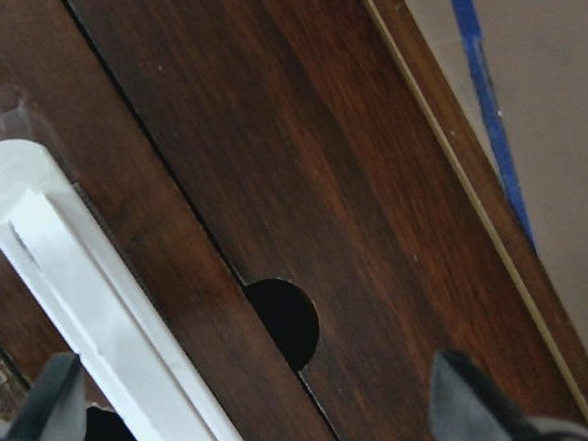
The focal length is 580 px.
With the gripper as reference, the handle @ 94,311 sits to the left.
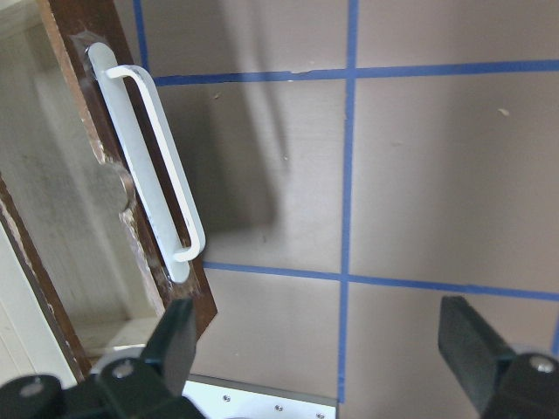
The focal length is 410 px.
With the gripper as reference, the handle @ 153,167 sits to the left.
